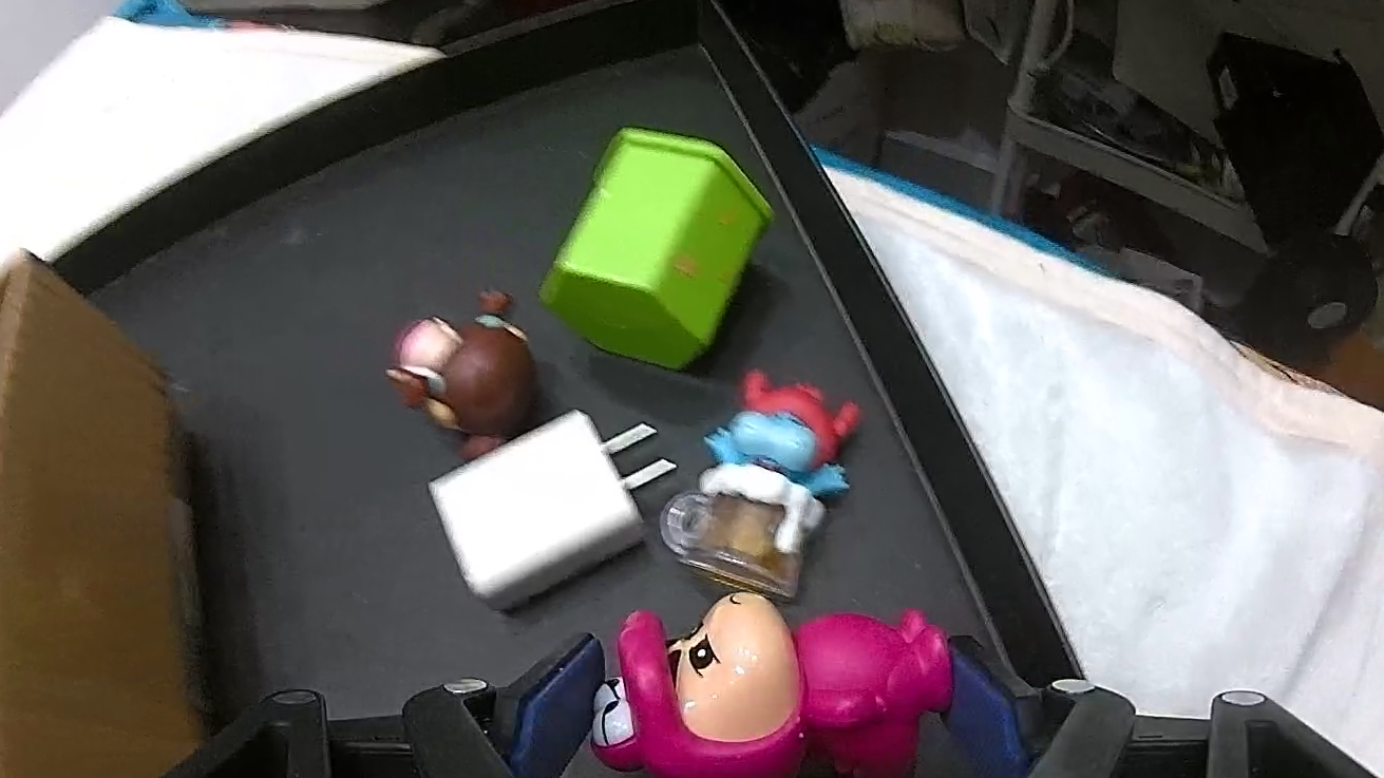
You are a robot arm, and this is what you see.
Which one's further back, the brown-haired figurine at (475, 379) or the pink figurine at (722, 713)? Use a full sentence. Of the brown-haired figurine at (475, 379) and the pink figurine at (722, 713), the one farther from the camera is the brown-haired figurine.
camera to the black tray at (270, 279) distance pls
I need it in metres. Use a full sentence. The depth of the black tray at (270, 279) is 0.245 metres.
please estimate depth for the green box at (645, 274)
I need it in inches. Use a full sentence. Seen from the camera, the green box at (645, 274) lies at a depth of 7.3 inches.
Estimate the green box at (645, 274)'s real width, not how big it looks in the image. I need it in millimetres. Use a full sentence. In reality, the green box at (645, 274) is 46 millimetres wide.
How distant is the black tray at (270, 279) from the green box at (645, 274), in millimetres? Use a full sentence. A string stretched from the green box at (645, 274) to the black tray at (270, 279) would measure 169 millimetres.
